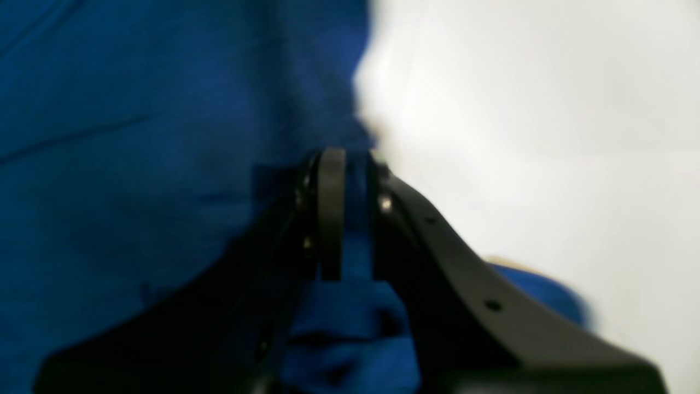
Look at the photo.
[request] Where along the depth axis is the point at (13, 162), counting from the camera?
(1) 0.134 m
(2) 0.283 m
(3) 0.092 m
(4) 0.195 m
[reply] (1)
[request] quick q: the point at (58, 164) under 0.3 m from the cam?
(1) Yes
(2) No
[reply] (1)
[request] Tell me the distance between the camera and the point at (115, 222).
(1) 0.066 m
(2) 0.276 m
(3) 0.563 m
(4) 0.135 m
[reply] (4)
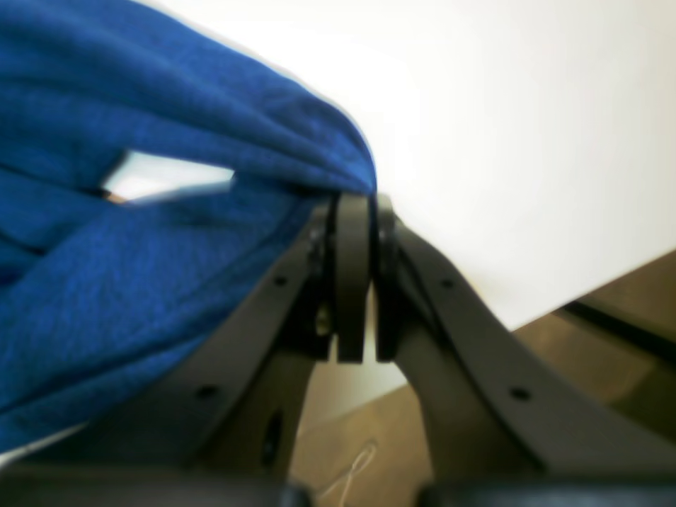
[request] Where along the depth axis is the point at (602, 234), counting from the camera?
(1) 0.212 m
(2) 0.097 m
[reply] (1)
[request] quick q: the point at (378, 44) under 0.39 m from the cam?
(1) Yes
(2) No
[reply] (1)
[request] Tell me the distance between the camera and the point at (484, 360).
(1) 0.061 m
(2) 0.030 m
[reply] (1)
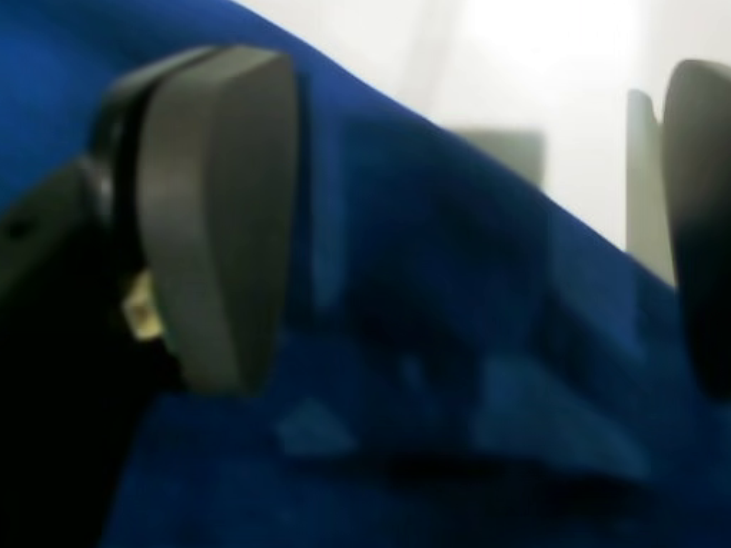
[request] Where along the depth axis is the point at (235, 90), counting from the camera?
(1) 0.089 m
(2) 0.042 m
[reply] (1)
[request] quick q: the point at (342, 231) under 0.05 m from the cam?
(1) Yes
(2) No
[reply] (2)
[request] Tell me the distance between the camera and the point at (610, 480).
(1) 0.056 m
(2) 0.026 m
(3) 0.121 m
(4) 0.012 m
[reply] (3)
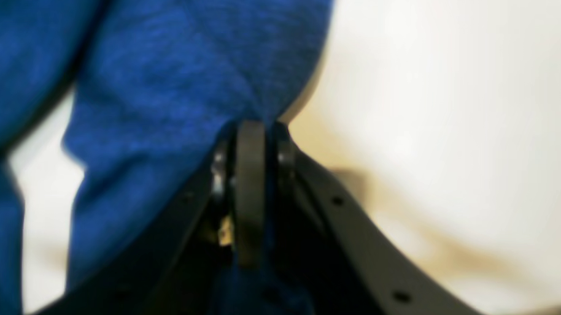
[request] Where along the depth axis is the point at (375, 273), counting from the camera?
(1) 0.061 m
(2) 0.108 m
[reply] (1)
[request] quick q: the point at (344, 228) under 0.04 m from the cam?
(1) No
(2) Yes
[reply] (1)
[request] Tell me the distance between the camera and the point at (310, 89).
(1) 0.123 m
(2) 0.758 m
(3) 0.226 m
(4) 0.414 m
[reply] (1)
